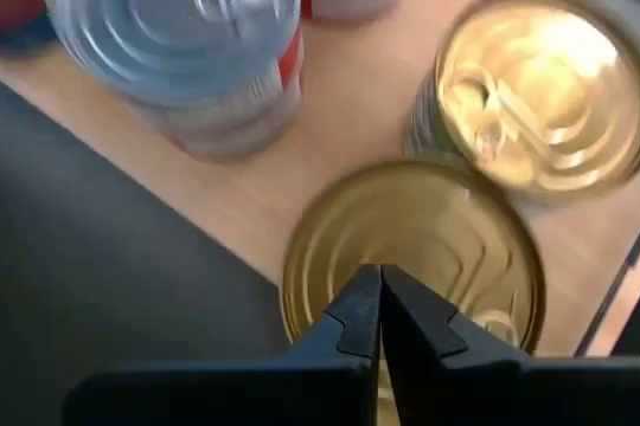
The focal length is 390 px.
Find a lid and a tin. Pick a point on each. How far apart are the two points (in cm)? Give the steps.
Lid: at (178, 51), depth ≈ 13.6 cm
Tin: at (6, 27), depth ≈ 17.4 cm
Gap in the image plane ≈ 9.9 cm
Depth gap = 17.4 - 13.6 = 3.8 cm
Total distance = sqrt(gap in the image plane^2 + depth gap^2) = sqrt(9.9^2 + 3.8^2) = 10.6 cm
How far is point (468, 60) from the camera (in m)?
0.151
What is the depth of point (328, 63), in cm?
20.8
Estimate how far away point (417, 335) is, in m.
0.068
